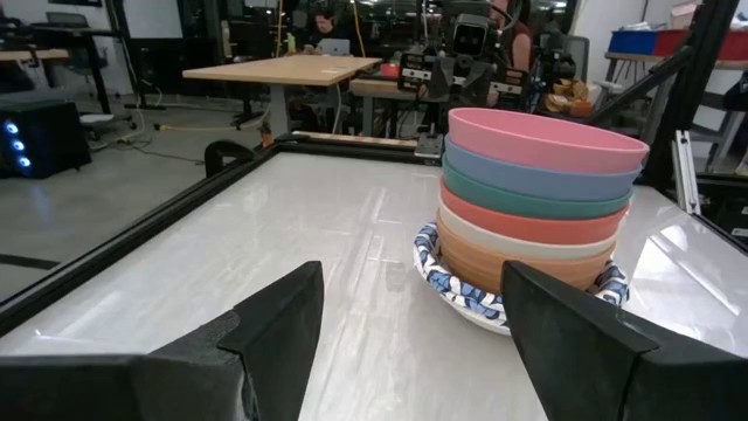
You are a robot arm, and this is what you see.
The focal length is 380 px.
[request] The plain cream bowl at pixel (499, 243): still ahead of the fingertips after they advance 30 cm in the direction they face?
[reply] No.
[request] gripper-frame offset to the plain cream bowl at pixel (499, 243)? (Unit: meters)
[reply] right: 0.080, down: 0.061, forward: 0.160
